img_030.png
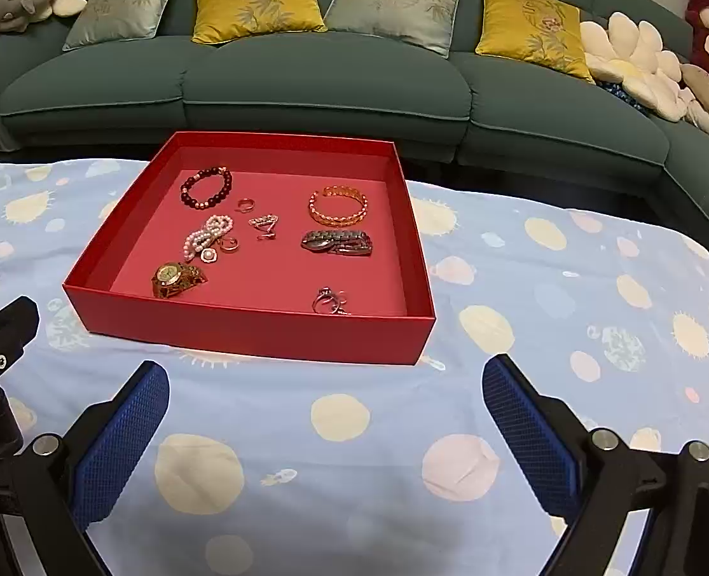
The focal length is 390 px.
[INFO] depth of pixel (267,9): 942 mm
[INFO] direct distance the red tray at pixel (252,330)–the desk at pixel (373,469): 107 mm
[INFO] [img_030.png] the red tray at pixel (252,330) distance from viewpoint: 225 mm
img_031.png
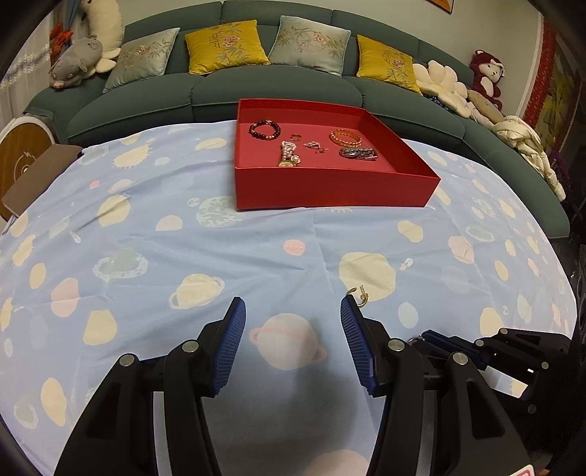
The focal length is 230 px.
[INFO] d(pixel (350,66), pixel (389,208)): 1299 mm
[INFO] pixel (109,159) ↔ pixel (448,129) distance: 1355 mm
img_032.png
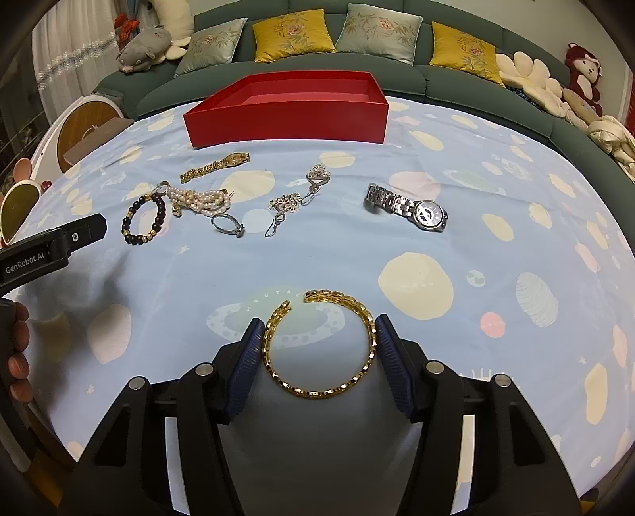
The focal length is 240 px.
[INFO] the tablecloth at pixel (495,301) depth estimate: 124 mm
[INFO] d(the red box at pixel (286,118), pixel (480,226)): 215 mm
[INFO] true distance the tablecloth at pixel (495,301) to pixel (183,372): 190 mm
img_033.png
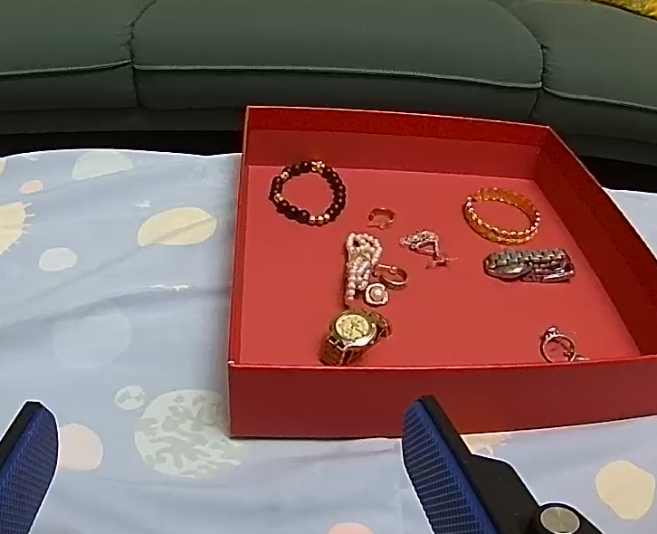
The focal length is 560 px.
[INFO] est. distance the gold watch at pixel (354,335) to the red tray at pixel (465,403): 63 mm
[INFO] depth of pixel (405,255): 346 mm
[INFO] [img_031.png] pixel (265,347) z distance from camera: 142 mm
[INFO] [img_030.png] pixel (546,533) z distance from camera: 177 mm
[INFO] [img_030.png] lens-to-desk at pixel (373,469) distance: 205 mm
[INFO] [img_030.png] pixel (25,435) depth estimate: 171 mm
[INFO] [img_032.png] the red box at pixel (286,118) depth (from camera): 229 mm
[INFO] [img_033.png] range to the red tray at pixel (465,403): 227 mm
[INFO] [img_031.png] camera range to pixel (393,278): 189 mm
